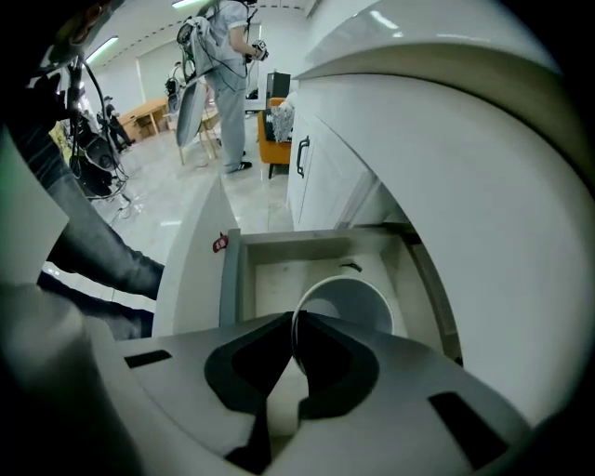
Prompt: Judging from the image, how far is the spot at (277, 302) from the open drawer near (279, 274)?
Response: About 39 mm

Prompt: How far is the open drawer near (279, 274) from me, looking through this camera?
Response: About 198 mm

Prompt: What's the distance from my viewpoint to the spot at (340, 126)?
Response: About 172 mm

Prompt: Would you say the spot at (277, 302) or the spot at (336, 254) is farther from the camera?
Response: The spot at (336, 254)

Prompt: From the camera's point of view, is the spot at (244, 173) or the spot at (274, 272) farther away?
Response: The spot at (244, 173)

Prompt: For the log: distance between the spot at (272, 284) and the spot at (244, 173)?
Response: About 1311 mm

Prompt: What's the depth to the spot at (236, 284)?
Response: About 124 mm

